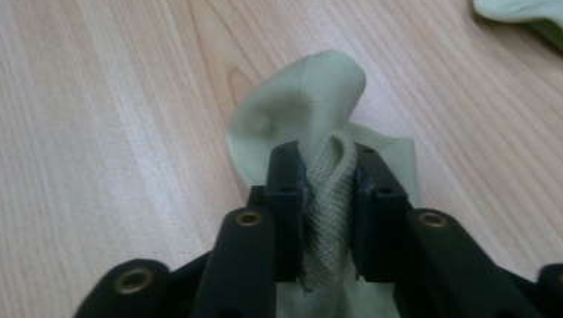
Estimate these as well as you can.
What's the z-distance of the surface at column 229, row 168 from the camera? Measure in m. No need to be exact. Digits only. 0.11
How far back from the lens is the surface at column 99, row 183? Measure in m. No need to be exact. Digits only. 0.11
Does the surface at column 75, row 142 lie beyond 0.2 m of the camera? No.
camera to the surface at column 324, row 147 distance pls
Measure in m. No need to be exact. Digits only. 0.09
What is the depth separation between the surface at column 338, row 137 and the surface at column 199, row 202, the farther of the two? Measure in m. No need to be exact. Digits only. 0.02
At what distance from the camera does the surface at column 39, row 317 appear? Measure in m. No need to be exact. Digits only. 0.10
